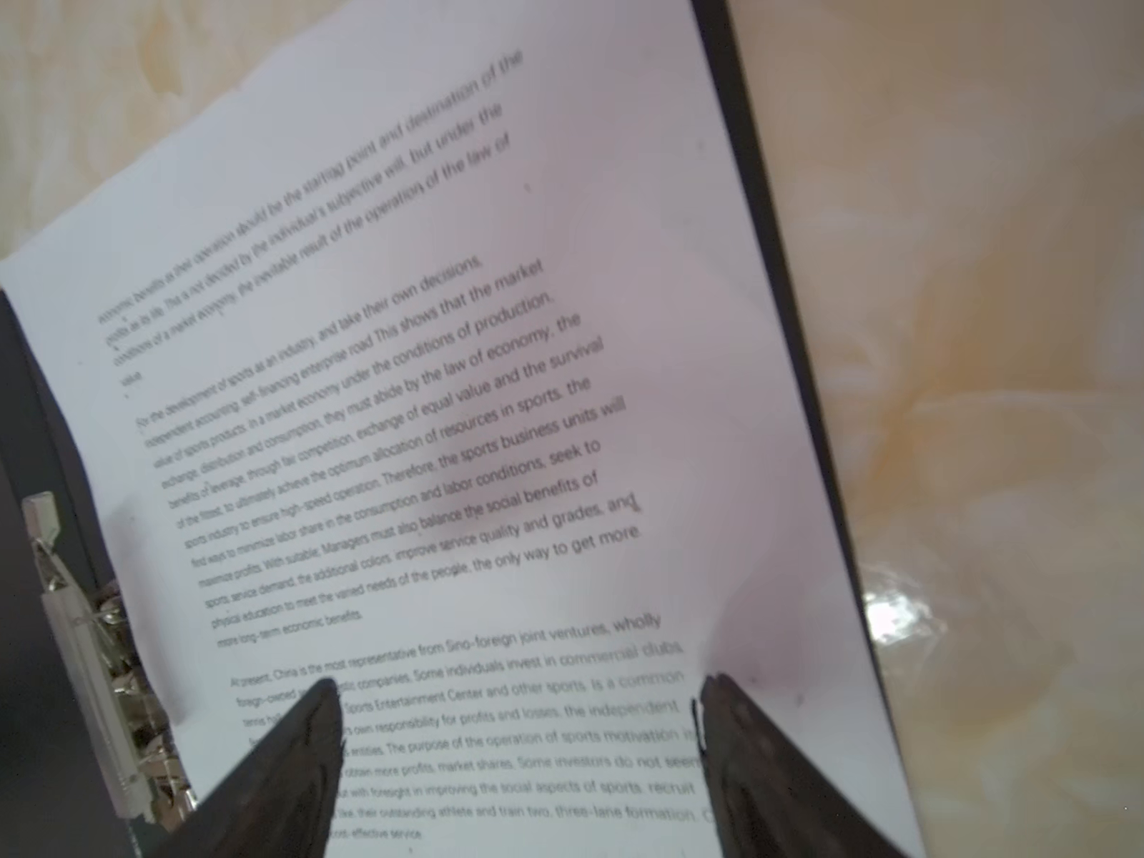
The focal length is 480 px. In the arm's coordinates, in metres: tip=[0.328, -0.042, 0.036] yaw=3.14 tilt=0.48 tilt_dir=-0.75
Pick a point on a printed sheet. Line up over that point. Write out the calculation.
Printed sheet: pixel (431, 372)
Spot straight below the gripper: (546, 642)
Offset right in the picture ≈ -0.029 m
Offset up in the picture ≈ 0.060 m
Picture right, in the arm's axes = (cos(yaw), sin(yaw)) = (cos(3.14), sin(3.14)) = (-1.000, 0.002)
Picture up, in the arm's axes = (-sin(yaw), cos(yaw)) = (-0.002, -1.000)
Move = offset right × picture right + offset up × picture up = -0.029 × (-1.000, 0.002) + 0.060 × (-0.002, -1.000) = (0.029, -0.060) m
Target = tip + move = (0.328, -0.042) + (0.029, -0.060) = (0.357, -0.102) m
Length of the move = √(0.029² + (-0.060)²) = 0.067 m
Already lined up (within 0.02 m)? 0.067 ≥ 0.02, so no
